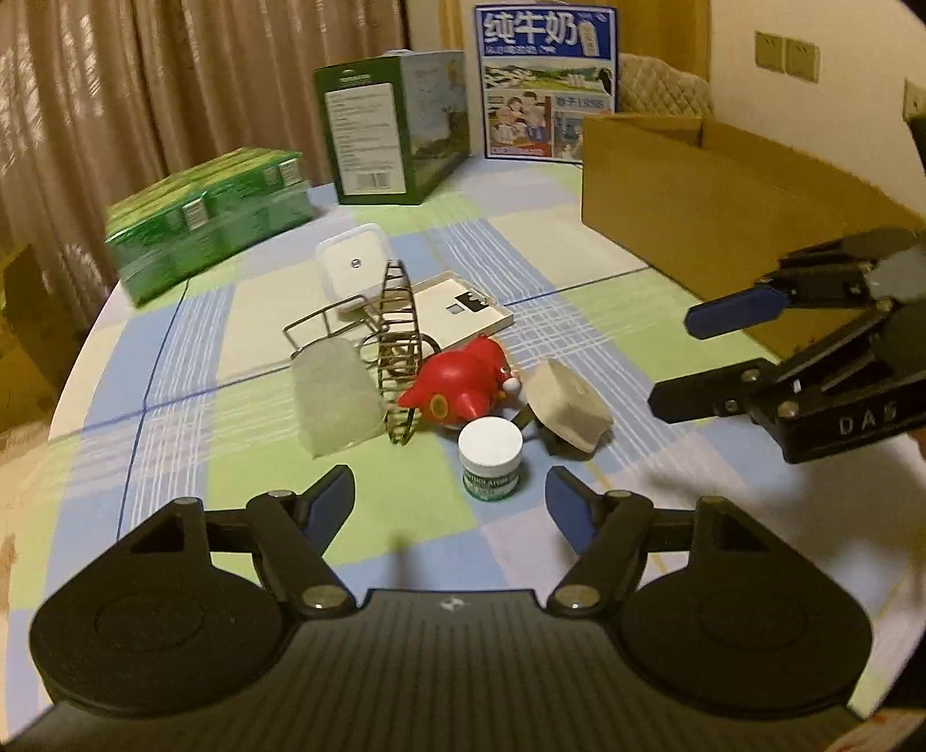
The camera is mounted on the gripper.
* **the small white-lidded jar max extent:** 44 millimeters
* **the small white-lidded jar width across:** 28 millimeters
* **farther one between the red toy and the cardboard box at x=393, y=113:** The cardboard box
